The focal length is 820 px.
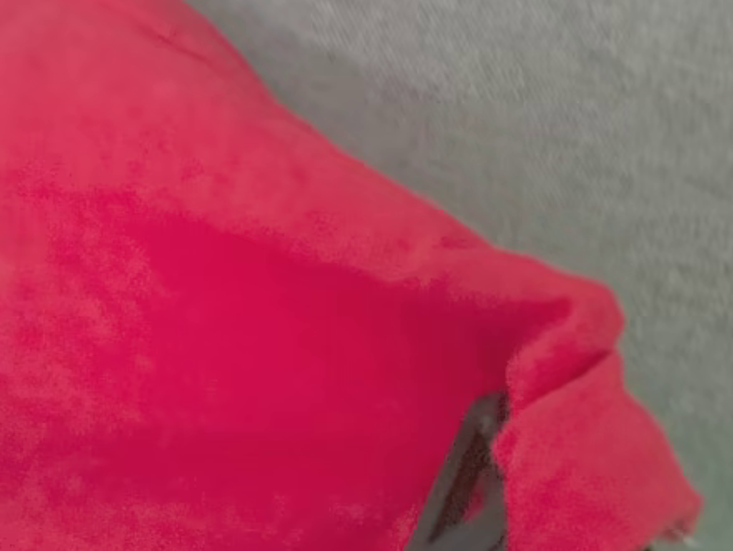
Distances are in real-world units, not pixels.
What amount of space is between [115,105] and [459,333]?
0.224ft

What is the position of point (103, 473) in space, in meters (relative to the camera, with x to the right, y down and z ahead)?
(-0.039, 0.030, 0.134)

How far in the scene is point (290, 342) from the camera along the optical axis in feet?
0.429

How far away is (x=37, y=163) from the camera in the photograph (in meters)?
0.145

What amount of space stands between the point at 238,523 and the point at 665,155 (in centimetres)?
8.7

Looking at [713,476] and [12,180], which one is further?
[12,180]

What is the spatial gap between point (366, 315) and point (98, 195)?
4.9 centimetres

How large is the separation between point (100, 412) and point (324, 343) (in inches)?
1.44

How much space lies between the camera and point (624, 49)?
0.424 feet

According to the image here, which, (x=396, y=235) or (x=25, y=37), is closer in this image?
(x=396, y=235)

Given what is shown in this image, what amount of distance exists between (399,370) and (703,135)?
61 mm

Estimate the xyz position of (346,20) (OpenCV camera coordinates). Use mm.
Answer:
(-3, -42, 139)

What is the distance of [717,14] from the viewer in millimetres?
128

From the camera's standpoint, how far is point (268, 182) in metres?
0.130

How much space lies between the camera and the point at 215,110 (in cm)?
13.6

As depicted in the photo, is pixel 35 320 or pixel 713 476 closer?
pixel 713 476

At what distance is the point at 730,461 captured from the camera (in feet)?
0.378

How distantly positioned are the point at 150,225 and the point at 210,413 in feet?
0.103

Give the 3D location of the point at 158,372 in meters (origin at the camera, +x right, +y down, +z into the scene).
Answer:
(-0.032, 0.015, 0.135)

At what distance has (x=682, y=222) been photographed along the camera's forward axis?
0.122 metres

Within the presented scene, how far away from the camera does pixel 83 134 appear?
14.3cm
